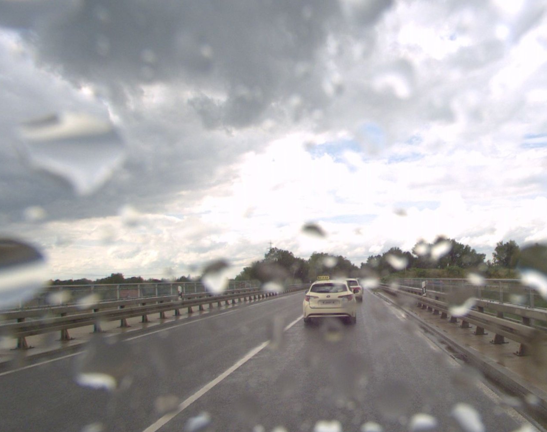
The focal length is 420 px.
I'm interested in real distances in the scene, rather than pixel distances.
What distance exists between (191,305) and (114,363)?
33.8ft

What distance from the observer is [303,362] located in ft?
23.6

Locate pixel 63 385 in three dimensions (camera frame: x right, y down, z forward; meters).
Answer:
(-2.97, 2.45, 6.42)

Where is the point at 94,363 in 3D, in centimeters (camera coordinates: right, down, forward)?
(-324, 275, 818)

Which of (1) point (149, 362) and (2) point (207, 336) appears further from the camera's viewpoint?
(2) point (207, 336)

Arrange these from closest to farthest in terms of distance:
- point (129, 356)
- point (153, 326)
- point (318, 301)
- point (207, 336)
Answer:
point (129, 356)
point (207, 336)
point (318, 301)
point (153, 326)

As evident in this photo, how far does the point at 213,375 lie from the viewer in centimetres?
672

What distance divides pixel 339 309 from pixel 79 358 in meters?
7.19

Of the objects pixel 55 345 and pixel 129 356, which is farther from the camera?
pixel 55 345

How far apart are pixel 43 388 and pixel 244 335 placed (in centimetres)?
547

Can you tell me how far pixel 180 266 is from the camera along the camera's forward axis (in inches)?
689

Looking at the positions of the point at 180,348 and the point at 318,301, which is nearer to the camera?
the point at 180,348

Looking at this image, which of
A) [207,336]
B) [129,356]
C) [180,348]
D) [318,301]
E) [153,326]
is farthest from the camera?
[153,326]

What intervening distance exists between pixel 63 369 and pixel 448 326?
894 cm

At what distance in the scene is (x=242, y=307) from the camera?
2212 centimetres

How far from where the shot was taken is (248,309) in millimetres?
21319

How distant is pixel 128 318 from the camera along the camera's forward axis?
43.8 ft

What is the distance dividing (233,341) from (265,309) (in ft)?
35.3

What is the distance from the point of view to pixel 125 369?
24.4 ft

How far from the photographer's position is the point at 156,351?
923 cm

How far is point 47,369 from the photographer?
775 centimetres

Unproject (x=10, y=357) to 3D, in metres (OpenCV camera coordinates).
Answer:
(-4.99, 2.76, 8.83)

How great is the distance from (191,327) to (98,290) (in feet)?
21.0
